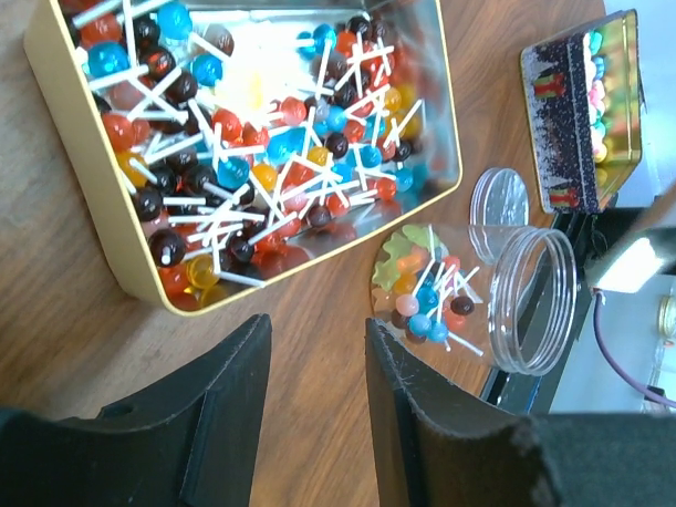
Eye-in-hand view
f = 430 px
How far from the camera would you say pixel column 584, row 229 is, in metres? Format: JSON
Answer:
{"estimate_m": 0.515}
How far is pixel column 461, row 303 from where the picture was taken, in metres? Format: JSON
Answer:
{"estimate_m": 0.241}
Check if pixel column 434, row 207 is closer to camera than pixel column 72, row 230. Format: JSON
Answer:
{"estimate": false}
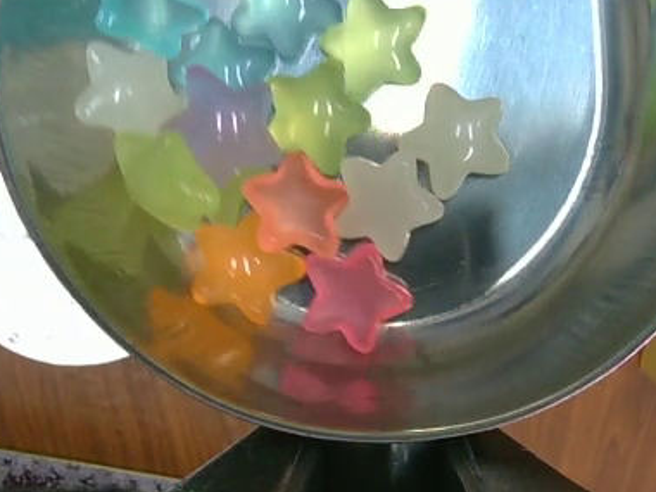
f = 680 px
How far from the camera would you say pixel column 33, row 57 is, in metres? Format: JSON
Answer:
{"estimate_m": 0.105}
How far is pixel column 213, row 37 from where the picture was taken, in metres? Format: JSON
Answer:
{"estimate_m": 0.111}
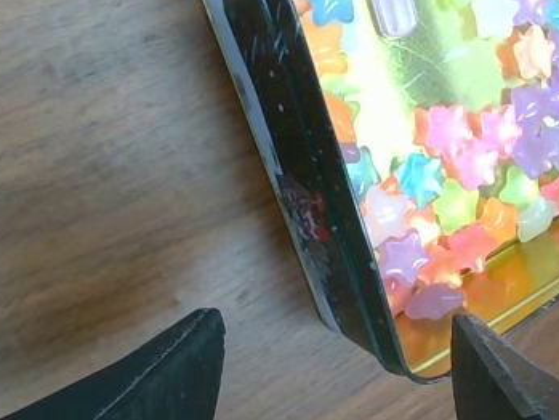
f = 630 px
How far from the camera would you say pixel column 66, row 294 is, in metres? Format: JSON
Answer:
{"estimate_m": 0.196}
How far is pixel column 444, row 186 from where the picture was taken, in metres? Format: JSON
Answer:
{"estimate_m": 0.229}
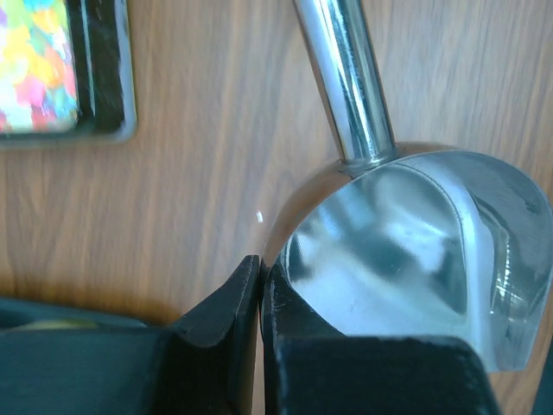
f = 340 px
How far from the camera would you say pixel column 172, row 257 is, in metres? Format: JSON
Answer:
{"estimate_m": 0.239}
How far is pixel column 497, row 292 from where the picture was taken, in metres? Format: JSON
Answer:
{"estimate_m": 0.149}
